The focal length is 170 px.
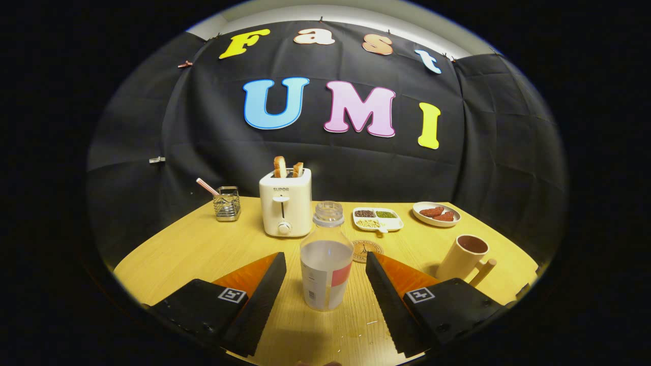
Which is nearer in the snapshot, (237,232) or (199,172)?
(237,232)

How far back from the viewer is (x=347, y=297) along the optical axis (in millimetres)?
230

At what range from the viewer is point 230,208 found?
0.488 meters

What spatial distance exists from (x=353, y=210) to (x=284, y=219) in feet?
0.966

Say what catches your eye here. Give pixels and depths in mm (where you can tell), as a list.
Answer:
- beige cup (464,256)
- clear plastic bottle (327,256)
- wooden table (203,249): 314 mm
- round brown coaster (367,250)
- white toaster (285,202): 408 mm
- wire holder (227,203)

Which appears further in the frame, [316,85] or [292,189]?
[316,85]

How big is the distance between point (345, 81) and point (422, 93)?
1.565 feet

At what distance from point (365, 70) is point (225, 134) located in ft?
2.670

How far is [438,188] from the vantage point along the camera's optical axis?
878 millimetres

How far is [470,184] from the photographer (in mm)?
825

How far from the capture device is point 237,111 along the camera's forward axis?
633mm

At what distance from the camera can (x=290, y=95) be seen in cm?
65.1

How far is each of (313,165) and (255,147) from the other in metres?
0.296

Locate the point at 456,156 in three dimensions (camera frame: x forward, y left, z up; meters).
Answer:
(0.837, -0.834, 0.251)

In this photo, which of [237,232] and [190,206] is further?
[190,206]

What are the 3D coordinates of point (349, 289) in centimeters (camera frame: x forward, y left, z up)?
(25.2, -3.8, -21.0)

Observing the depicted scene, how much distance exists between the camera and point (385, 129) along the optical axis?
2.456 ft

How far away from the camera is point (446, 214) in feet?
1.768
